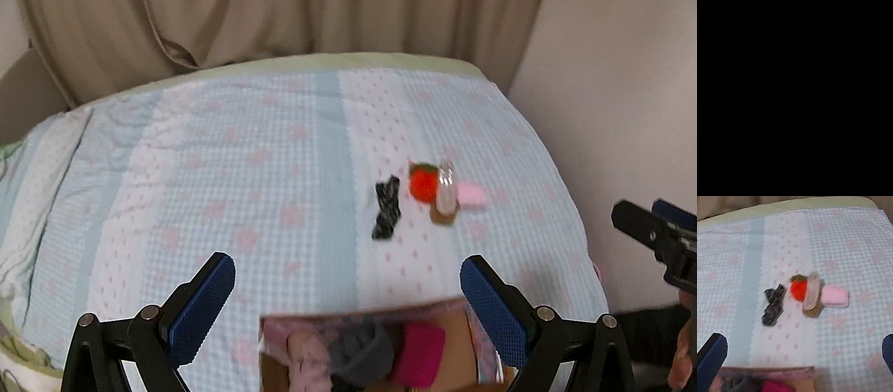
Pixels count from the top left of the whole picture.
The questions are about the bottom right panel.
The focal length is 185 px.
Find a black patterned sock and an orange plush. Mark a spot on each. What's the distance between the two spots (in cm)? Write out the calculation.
Black patterned sock: pixel (773, 305), depth ≈ 48.1 cm
Orange plush: pixel (800, 288), depth ≈ 48.6 cm
Difference in the image plane ≈ 8.3 cm
Depth difference = 48.6 - 48.1 = 0.5 cm
Distance = √(difference in the image plane² + depth difference²) = √(8.3² + 0.5²) = 8.3 cm
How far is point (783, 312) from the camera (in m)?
0.495
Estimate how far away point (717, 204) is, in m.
0.828
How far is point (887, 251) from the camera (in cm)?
58.0
